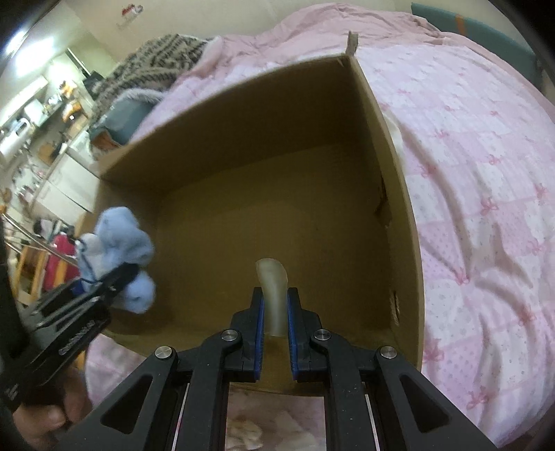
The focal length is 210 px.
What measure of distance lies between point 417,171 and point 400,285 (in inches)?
6.96

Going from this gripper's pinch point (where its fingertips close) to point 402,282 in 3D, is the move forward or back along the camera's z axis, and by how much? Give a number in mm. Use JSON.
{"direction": "back", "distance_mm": 32}

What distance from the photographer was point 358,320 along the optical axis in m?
0.159

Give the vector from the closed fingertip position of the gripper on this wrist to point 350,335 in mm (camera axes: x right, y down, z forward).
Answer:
(60, 41, 27)

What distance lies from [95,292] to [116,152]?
0.198 meters

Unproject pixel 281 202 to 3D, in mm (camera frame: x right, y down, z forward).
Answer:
(5, -36, 200)

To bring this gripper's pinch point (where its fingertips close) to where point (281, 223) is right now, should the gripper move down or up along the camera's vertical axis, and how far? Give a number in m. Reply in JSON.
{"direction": "up", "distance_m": 0.052}

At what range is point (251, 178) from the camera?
21.5cm

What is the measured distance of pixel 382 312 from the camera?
5.99 inches

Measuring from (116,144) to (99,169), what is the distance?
0.333m

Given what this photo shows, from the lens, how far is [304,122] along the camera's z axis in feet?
0.507

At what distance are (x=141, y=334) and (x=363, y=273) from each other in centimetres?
22.3

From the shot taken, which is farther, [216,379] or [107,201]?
[107,201]

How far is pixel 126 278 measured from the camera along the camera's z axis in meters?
0.146

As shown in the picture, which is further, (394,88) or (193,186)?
(394,88)

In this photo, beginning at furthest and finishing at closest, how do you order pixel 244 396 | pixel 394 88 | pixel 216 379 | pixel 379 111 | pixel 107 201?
pixel 394 88
pixel 107 201
pixel 244 396
pixel 379 111
pixel 216 379

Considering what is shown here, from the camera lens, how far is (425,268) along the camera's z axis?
0.162 metres

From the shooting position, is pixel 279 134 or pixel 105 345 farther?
pixel 105 345

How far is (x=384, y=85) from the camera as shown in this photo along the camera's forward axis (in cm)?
28.4

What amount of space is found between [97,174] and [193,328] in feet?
0.711

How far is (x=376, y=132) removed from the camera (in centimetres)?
9.0

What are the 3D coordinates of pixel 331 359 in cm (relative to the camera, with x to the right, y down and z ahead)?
(1.9, 4.0, 6.3)

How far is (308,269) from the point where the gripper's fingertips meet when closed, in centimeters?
6.1

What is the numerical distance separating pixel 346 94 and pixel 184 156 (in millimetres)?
156

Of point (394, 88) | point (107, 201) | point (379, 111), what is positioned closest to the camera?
point (379, 111)

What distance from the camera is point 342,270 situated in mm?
172

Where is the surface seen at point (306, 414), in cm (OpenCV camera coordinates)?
(2.6, 14.5, 13.3)
